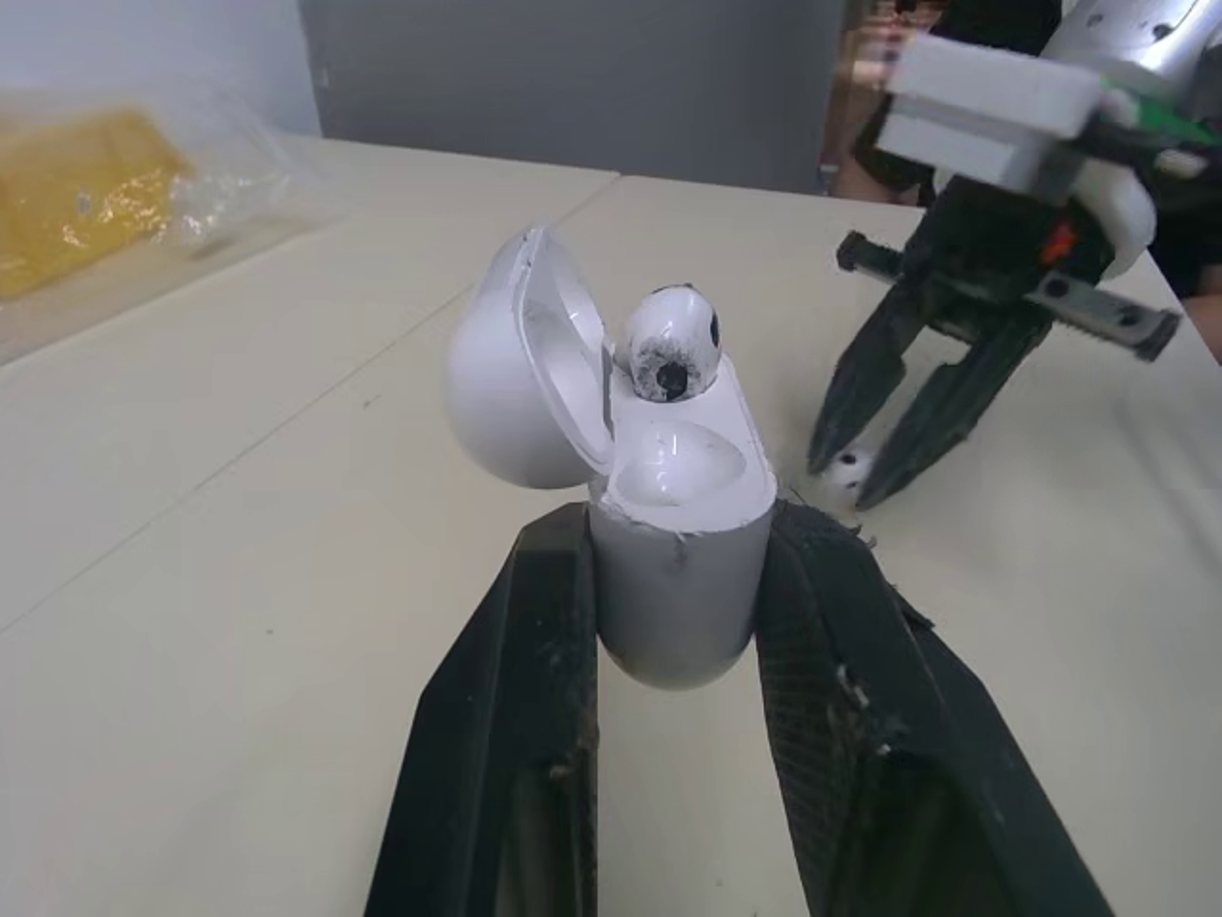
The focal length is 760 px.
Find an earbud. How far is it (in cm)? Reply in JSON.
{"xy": [673, 329], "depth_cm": 8.7}
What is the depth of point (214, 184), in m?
0.471
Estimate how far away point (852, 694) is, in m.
0.062
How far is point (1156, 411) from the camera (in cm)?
33.0
